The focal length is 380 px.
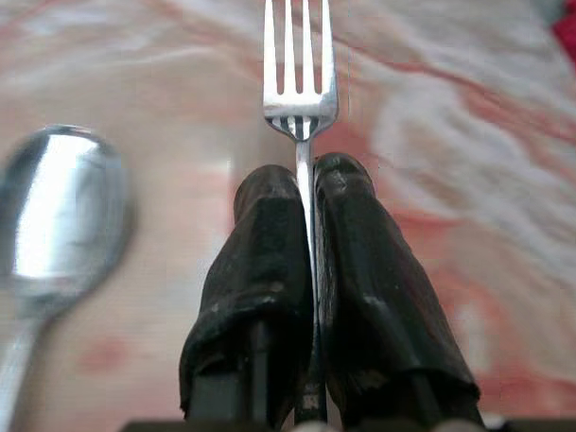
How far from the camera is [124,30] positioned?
191 millimetres

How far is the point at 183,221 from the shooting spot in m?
0.136

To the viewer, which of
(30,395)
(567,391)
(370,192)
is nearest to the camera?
(370,192)

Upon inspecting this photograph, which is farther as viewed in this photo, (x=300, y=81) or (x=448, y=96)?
(x=448, y=96)

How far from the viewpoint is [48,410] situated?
0.330 ft

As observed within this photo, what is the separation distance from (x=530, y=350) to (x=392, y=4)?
216mm

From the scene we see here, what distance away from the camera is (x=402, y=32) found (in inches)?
8.93

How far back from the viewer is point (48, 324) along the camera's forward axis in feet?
0.362

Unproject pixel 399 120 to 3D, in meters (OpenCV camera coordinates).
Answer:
(0.054, -0.046, 0.184)

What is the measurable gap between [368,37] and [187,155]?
135 millimetres

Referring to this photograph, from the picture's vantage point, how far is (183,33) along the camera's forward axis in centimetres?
19.7

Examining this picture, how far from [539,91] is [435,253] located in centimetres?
14.2

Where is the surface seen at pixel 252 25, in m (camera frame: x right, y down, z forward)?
(-0.020, -0.105, 0.208)

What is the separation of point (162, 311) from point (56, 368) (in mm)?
31

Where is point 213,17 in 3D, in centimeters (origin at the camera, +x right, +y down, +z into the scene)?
(-4.2, -11.0, 20.7)

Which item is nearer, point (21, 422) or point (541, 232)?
point (21, 422)

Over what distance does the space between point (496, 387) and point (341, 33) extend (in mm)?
190

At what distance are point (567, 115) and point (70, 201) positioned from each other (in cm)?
24.5

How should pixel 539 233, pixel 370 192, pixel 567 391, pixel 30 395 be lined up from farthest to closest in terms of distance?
pixel 539 233, pixel 567 391, pixel 30 395, pixel 370 192

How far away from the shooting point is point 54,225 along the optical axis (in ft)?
0.362

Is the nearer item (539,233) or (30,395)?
(30,395)

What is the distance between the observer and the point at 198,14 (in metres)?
0.207

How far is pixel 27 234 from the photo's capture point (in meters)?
0.108
